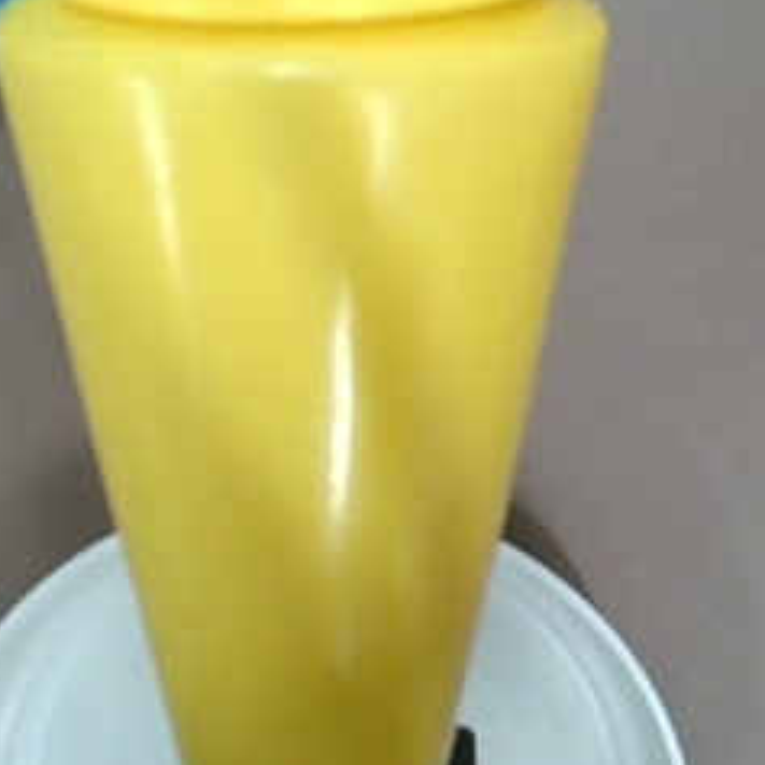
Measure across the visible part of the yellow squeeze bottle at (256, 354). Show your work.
Real span ≈ 3.2 cm
Edge pixels: (84, 397), (555, 281)
Apparent span = sqrt((555 - 84)^2 + (397 - 281)^2) = 485 px
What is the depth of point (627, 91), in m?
0.309
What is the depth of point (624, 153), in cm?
31.3
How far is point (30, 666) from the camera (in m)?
0.316
